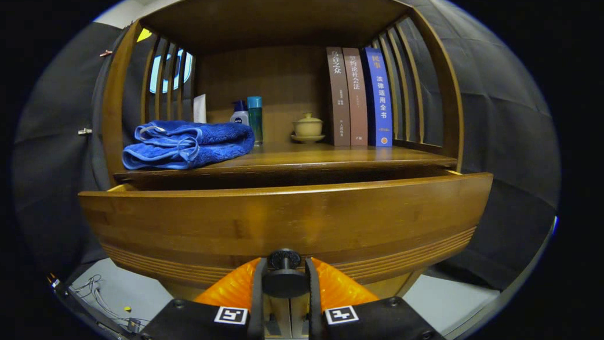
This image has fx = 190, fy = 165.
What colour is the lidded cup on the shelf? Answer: Pale yellow or cream
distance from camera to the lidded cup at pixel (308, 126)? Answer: approximately 43.8 centimeters
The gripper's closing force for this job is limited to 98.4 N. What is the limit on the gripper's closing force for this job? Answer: The closing force is limited to 98.4 N.
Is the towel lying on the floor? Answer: No, the towel is on the shelf.
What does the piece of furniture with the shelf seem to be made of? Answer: It seems to be made of wood.
